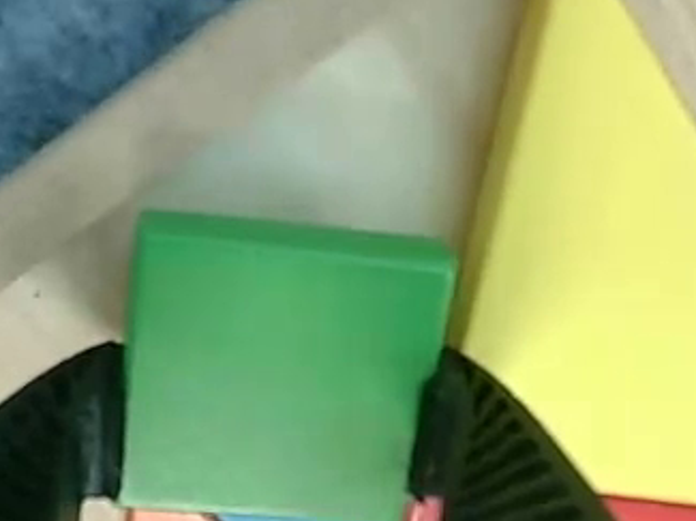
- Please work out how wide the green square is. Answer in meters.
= 0.034
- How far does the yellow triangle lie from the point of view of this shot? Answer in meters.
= 0.117
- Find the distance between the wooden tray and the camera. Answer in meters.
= 0.109
